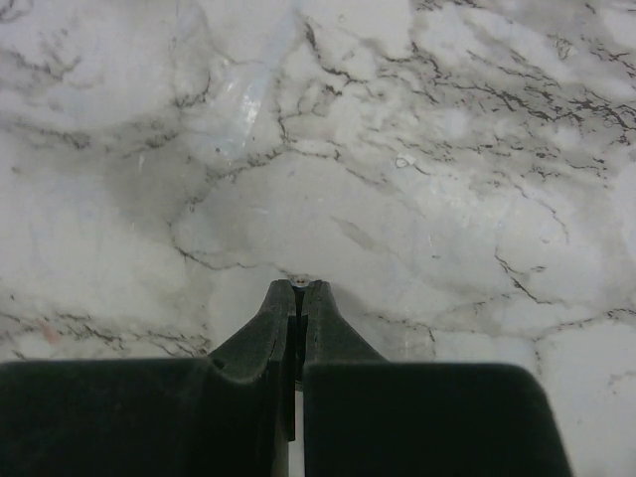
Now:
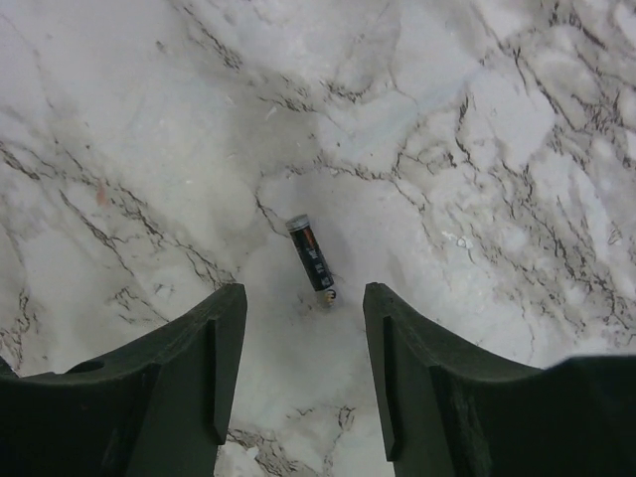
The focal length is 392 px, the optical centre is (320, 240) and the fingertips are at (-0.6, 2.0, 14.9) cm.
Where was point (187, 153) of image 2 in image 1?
[94, 247]
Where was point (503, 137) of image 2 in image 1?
[368, 34]
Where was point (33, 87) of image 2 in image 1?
out of view
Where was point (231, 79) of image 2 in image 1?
[89, 158]
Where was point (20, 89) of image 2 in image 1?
out of view
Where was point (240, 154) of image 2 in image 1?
[139, 218]
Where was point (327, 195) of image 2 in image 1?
[238, 203]
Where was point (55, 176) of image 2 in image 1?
[2, 341]
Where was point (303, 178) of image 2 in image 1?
[207, 202]
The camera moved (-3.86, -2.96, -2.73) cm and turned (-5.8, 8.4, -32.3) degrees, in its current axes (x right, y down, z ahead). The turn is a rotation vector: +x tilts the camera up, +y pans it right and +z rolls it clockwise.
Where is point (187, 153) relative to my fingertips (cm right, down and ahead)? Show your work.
Match in image 1: (94, 247)
Lens distortion: small
With the camera's turn undone = (94, 247) rotated by (5.8, -8.4, 32.3) degrees = (55, 54)
Parallax in x = 55 - 187 = -132 px
Pixels from centre = 55 - 320 = -265 px
Depth = (focal length · move right - pixels from centre · move ahead) / parallax = (392 · (-3.86) - (-265) · (-2.73)) / (-132) = (-1513.12 - 723.45) / (-132) = -2236.57 / (-132) = 16.9 cm
Right of the camera = (x - centre x) · depth / focal length = (187 - 320) · 16.9 / 392 = -5.7 cm
Down from the camera = (y - centre y) · depth / focal length = (153 - 240) · 16.9 / 392 = -3.8 cm
From the fingertips = (right, down, depth) - fingertips = (-5.7, -3.8, 16.9) - (-0.6, 2.0, 14.9) = (-5.1, -5.8, 2.0) cm
Would closing now pinch that exact spot? no
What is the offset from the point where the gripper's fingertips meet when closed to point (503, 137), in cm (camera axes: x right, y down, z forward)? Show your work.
Match in image 1: (368, 34)
Lens distortion: small
With the camera's turn undone = (368, 34) rotated by (5.8, -8.4, 32.3) degrees = (430, 34)
Parallax in y = 34 - 137 = -103 px
Pixels from centre = 34 - 240 = -206 px
Depth = (focal length · move down - pixels from centre · move ahead) / parallax = (392 · (-2.96) - (-206) · (-2.73)) / (-103) = (-1160.32 - 562.38) / (-103) = -1722.7 / (-103) = 16.7 cm
Right of the camera = (x - centre x) · depth / focal length = (503 - 320) · 16.7 / 392 = 7.8 cm
Down from the camera = (y - centre y) · depth / focal length = (137 - 240) · 16.7 / 392 = -4.4 cm
From the fingertips = (right, down, depth) - fingertips = (7.8, -4.4, 16.7) - (-0.6, 2.0, 14.9) = (8.4, -6.4, 1.8) cm
Would closing now pinch that exact spot? no
